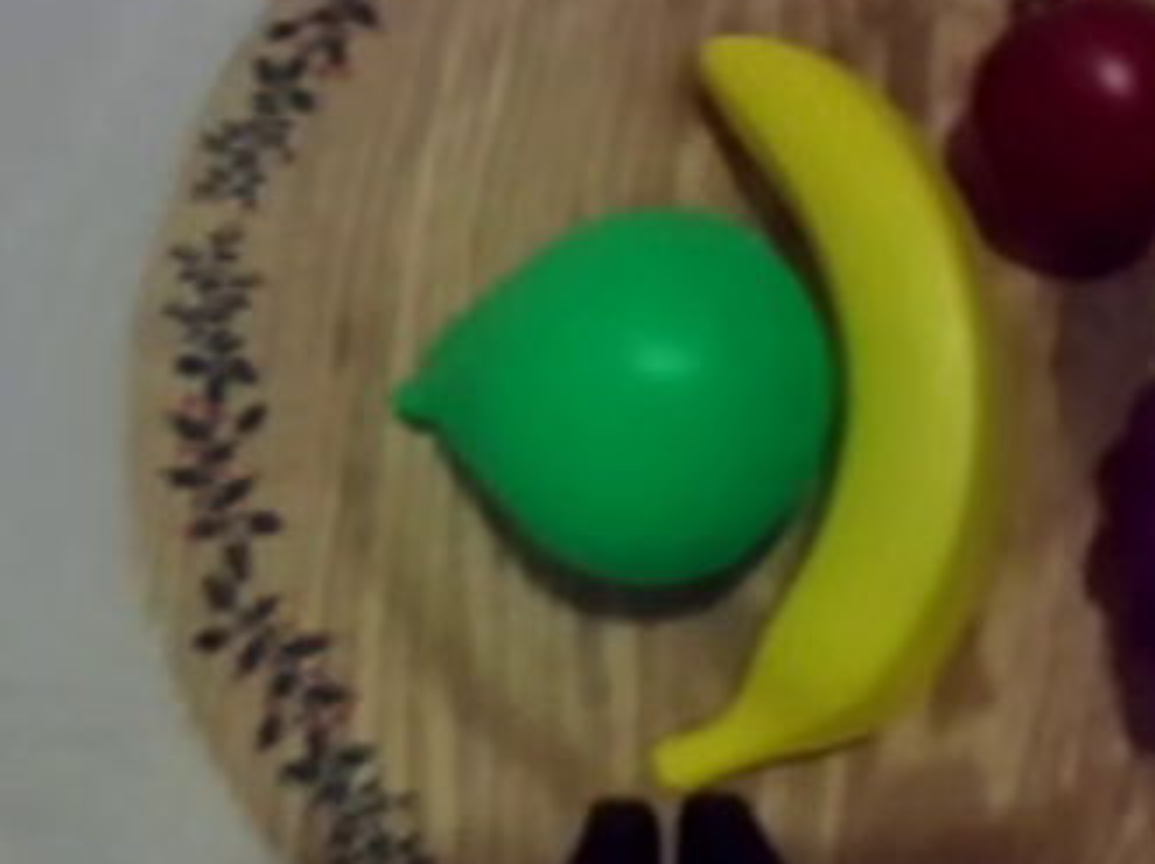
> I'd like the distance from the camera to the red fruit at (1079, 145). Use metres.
Its depth is about 0.24 m.
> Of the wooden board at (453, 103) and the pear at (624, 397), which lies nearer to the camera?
That's the pear.
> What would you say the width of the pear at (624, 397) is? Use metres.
That'd be about 0.07 m.
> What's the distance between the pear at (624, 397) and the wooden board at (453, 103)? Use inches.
Close to 5 in.
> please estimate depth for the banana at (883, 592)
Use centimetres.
Its depth is about 25 cm.
